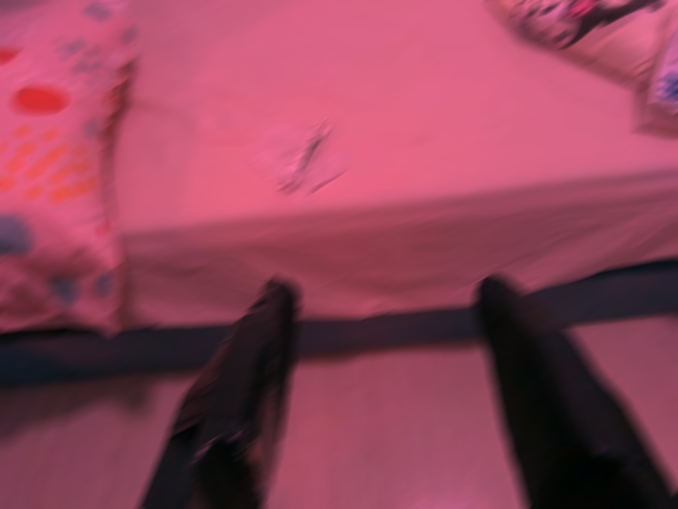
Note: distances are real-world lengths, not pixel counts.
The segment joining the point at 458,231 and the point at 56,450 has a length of 34 in.
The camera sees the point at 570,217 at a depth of 24 in.
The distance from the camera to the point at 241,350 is 3 in.
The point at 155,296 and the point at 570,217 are 24 in apart.
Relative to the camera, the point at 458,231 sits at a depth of 24 in.
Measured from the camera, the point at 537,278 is 27 in away.
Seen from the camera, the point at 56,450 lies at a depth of 34 in.
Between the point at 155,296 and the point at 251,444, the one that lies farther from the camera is the point at 155,296.
